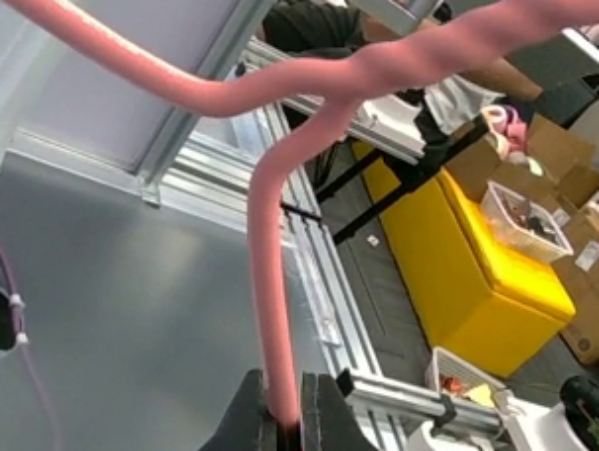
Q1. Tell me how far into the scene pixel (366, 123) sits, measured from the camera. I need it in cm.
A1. 147.4 cm

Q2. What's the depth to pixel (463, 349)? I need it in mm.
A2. 2755 mm

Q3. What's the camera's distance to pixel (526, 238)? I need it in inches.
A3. 110.5 in

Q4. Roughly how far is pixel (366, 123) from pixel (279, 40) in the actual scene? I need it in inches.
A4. 12.8 in

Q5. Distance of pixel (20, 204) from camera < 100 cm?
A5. Yep

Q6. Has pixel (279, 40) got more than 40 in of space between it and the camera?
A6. Yep

